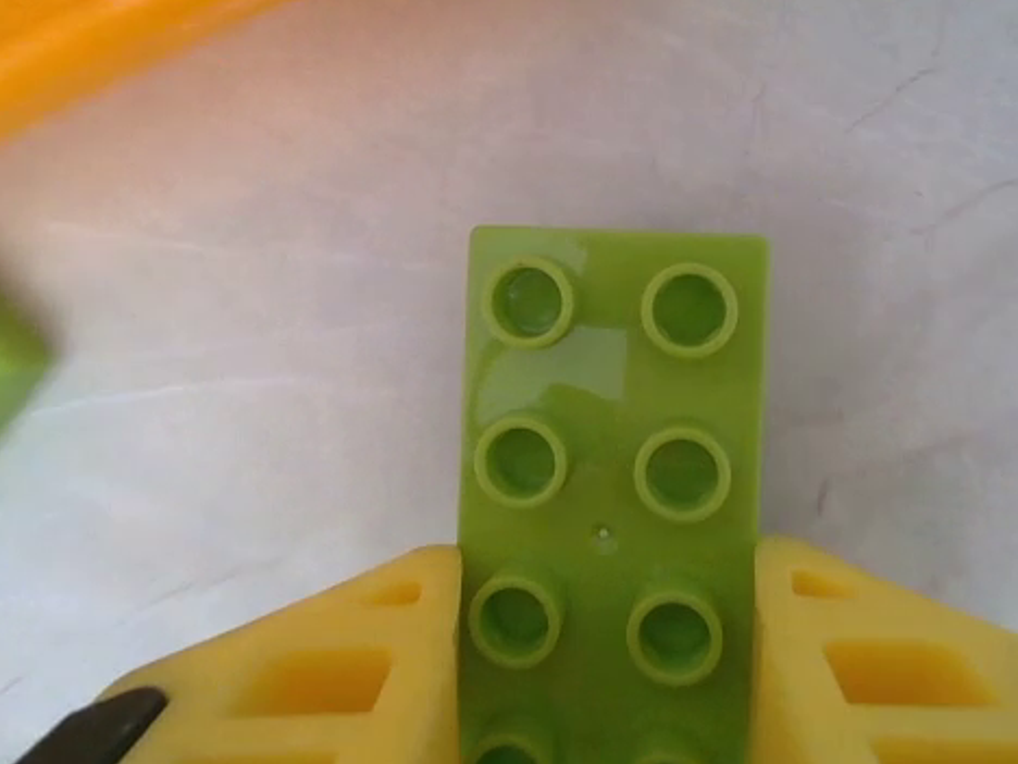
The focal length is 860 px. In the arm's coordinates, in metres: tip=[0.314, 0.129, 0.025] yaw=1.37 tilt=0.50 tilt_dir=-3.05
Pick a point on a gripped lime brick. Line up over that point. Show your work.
Gripped lime brick: pixel (612, 442)
Spot straight below the gripper: (603, 593)
Offset right in the picture ~ 0.002 m
Offset up in the picture ~ 0.018 m
Picture right, in the arm's axes = (cos(yaw), sin(yaw)) = (cos(1.37), sin(1.37)) = (0.199, 0.980)
Picture up, in the arm's axes = (-sin(yaw), cos(yaw)) = (-0.980, 0.199)
Move = offset right * picture right + offset up * picture up = 0.002 * (0.199, 0.980) + 0.018 * (-0.980, 0.199) = (-0.017, 0.006) m
Goal = tip + move = (0.314, 0.129) + (-0.017, 0.006) = (0.297, 0.135) m
Length of the move = sqrt((-0.017)**2 + 0.006**2) = 0.018 m
Lined up already (within 0.02 m)? 0.018 < 0.02, so yes
